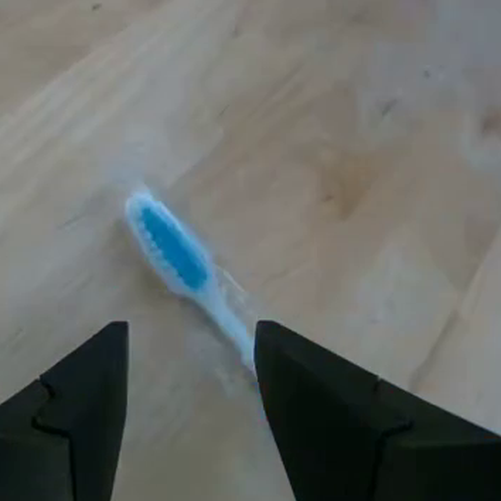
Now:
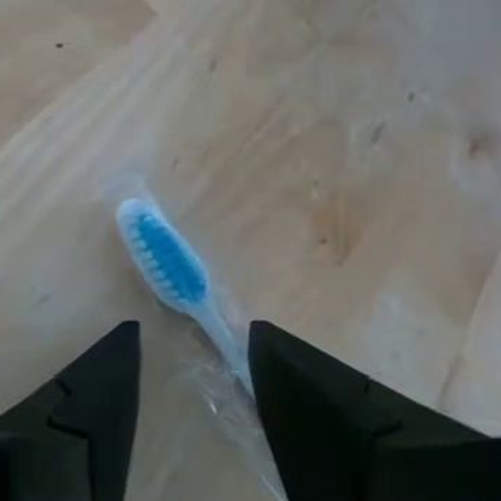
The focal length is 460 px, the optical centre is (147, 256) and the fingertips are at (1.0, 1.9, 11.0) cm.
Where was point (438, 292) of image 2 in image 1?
[439, 253]
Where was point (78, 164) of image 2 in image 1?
[103, 113]
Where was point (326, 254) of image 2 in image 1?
[331, 209]
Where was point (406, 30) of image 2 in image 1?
[428, 15]
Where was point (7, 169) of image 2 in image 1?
[33, 118]
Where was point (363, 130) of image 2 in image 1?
[375, 101]
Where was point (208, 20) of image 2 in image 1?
out of view
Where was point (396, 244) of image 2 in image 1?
[401, 206]
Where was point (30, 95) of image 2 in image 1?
[64, 49]
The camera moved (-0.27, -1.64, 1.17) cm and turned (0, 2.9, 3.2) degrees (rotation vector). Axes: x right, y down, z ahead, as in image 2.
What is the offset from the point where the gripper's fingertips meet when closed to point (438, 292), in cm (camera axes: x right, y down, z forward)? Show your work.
Same point in image 1: (439, 253)
Lens distortion: small
Corrected for the turn = (439, 253) rotated by (0, -2.9, -3.2) degrees = (407, 238)
Parallax in y = 238 - 292 = -54 px
Pixels from centre = 238 - 256 = -18 px
Depth = (focal length · move down - pixels from centre · move ahead) / parallax = (460 · (-1.64) - (-18) · 1.17) / (-54) = (-754.4 - (-21.06)) / (-54) = -733.34 / (-54) = 13.6 cm
Right of the camera = (x - centre x) · depth / focal length = (438 - 147) · 13.6 / 460 = 8.6 cm
Down from the camera = (y - centre y) · depth / focal length = (292 - 256) · 13.6 / 460 = 1.1 cm
From the fingertips = (right, down, depth) - fingertips = (8.6, 1.1, 13.6) - (1.0, 1.9, 11.0) = (7.6, -0.8, 2.6) cm
Between the fingers? no
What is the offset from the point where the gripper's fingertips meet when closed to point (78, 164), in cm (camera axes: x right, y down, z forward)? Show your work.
Same point in image 1: (103, 113)
Lens distortion: small
Corrected for the turn = (103, 113) rotated by (0, -2.9, -3.2) degrees = (71, 115)
Parallax in y = 115 - 164 = -49 px
Pixels from centre = 115 - 256 = -141 px
Depth = (focal length · move down - pixels from centre · move ahead) / parallax = (460 · (-1.64) - (-141) · 1.17) / (-49) = (-754.4 - (-164.97)) / (-49) = -589.43 / (-49) = 12.0 cm
Right of the camera = (x - centre x) · depth / focal length = (78 - 147) · 12.0 / 460 = -1.8 cm
Down from the camera = (y - centre y) · depth / focal length = (164 - 256) · 12.0 / 460 = -2.4 cm
From the fingertips = (right, down, depth) - fingertips = (-1.8, -2.4, 12.0) - (1.0, 1.9, 11.0) = (-2.8, -4.3, 1.0) cm
Between the fingers? no
